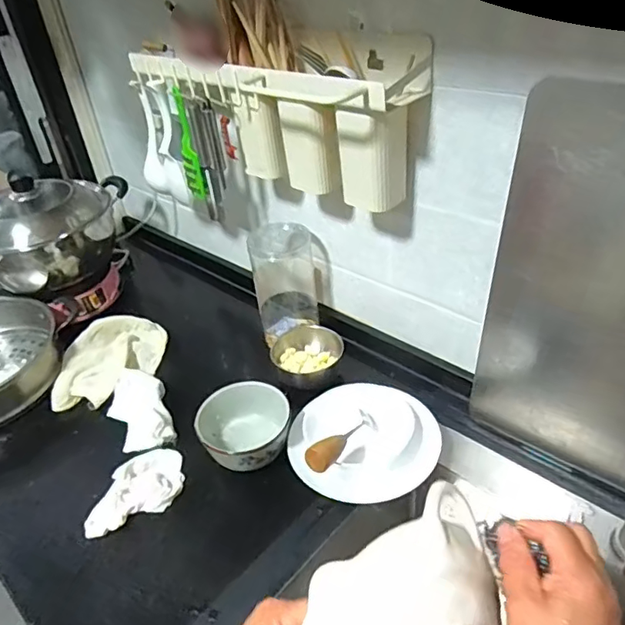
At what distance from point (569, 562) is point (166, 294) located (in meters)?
1.098

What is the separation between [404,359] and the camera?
33.36 inches

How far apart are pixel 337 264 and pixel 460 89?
34.4 cm

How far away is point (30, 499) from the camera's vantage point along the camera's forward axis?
2.232ft

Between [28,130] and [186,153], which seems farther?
[28,130]

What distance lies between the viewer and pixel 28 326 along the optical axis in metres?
0.956

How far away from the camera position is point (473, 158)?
1.994 ft

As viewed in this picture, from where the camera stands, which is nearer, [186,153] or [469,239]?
[469,239]

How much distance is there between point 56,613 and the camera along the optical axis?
0.578 meters

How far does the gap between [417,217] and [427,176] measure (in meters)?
0.058

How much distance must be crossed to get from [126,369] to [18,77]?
2.175 feet

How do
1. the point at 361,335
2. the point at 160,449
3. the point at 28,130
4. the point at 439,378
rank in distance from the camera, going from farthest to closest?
the point at 28,130 → the point at 361,335 → the point at 439,378 → the point at 160,449

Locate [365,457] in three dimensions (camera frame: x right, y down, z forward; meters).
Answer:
(0.070, 0.189, 0.695)

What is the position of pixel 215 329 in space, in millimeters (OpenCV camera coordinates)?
(-229, 41, 1263)

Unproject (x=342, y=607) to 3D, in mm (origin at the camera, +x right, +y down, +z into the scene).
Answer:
(17, 174, 314)

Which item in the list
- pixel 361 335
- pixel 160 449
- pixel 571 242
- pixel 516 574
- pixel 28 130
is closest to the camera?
pixel 516 574

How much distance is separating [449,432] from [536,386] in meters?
0.142

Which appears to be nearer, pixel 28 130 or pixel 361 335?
pixel 361 335

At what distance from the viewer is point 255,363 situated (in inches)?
48.25

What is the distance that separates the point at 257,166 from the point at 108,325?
1.286 feet

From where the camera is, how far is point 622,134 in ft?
1.585

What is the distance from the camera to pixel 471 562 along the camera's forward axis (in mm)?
337

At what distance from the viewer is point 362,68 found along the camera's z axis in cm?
63.1
